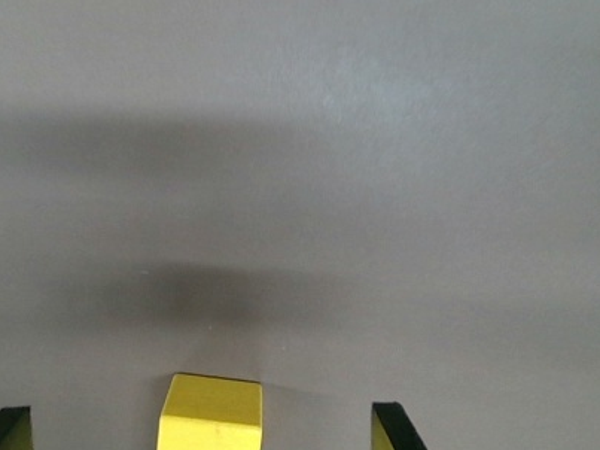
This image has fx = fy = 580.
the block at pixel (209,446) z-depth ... 11 in
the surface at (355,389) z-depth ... 13 in
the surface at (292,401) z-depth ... 13 in
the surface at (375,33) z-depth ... 12 in
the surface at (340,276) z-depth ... 12 in
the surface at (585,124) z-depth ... 12 in
